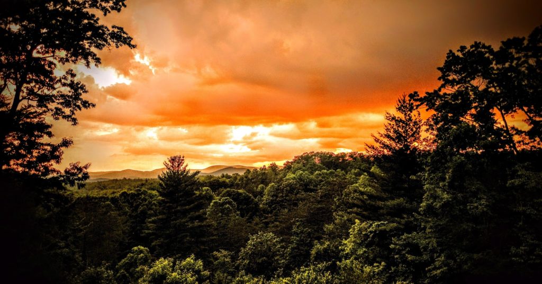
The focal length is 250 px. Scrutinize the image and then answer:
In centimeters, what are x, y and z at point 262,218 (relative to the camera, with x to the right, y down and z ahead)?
(-191, 1671, 5409)

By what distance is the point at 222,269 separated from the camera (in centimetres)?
2123

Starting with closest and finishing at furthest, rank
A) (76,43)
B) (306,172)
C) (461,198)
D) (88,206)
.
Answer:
(76,43) → (461,198) → (88,206) → (306,172)

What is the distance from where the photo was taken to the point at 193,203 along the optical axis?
107ft

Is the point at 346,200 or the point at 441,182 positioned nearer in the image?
the point at 441,182

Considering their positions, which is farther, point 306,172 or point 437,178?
point 306,172

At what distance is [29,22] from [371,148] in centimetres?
2334

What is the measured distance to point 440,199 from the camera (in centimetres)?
1450

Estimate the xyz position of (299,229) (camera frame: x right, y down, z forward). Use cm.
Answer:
(284, 874, 2486)

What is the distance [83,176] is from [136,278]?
10.4 metres

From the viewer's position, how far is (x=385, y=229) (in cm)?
1884

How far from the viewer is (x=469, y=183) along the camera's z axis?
1370 cm

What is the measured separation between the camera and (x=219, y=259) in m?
22.4

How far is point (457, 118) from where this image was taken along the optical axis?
15.2m

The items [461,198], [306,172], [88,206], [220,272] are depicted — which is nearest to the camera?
[461,198]

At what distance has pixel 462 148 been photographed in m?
14.6

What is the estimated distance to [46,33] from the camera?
10.6 meters

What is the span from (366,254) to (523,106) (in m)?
13.4

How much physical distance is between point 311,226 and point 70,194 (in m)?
39.5

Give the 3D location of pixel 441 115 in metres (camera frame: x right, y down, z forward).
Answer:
(10.88, -1.68, 15.83)

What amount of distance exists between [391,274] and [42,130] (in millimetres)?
23017

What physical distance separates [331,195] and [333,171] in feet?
134

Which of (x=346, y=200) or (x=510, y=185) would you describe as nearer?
(x=510, y=185)
